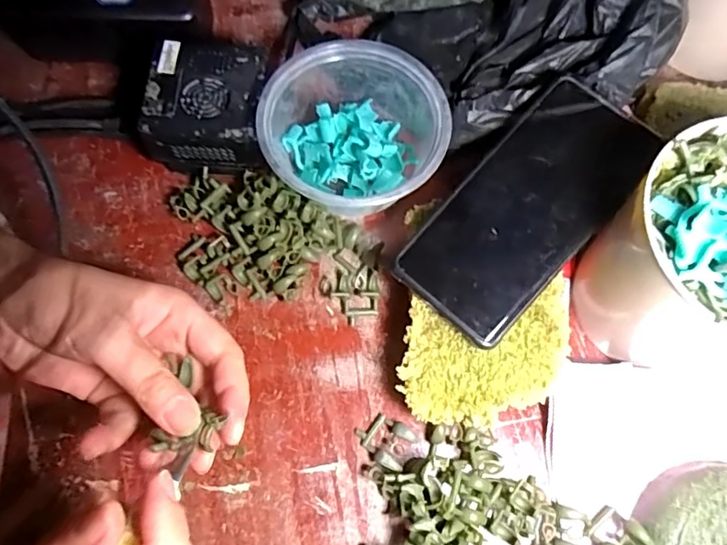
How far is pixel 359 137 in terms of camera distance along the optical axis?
0.340 meters

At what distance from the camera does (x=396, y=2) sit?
38.5 cm

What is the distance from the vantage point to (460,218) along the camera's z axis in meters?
0.308

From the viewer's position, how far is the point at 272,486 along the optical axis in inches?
12.20

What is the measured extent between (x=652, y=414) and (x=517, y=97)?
0.699 feet

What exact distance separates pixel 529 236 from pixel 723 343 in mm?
139

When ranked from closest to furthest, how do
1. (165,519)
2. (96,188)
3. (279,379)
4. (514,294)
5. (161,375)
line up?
(165,519) → (161,375) → (514,294) → (279,379) → (96,188)

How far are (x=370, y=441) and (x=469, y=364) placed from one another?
0.076m

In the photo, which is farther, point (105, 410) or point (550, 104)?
point (550, 104)

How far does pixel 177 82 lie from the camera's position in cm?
34.1

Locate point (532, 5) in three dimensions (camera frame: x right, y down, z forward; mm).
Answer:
(114, -181, 358)

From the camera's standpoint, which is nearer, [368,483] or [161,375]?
[161,375]

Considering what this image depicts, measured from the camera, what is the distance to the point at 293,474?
31.3 cm

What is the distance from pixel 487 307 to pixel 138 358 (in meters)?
0.183

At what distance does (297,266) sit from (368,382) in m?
0.086

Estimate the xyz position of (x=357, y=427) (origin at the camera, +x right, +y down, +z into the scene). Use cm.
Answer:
(-0.3, 9.4, 32.2)

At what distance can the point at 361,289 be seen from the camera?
1.146ft

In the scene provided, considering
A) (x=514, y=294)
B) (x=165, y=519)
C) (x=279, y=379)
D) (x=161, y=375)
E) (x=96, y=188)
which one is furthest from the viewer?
(x=96, y=188)

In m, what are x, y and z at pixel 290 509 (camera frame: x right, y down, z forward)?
(-0.043, 0.137, 0.306)

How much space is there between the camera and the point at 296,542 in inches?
11.84

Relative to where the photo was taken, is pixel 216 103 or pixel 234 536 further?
pixel 216 103

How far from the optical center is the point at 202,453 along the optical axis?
247 millimetres

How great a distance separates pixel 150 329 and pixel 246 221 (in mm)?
94
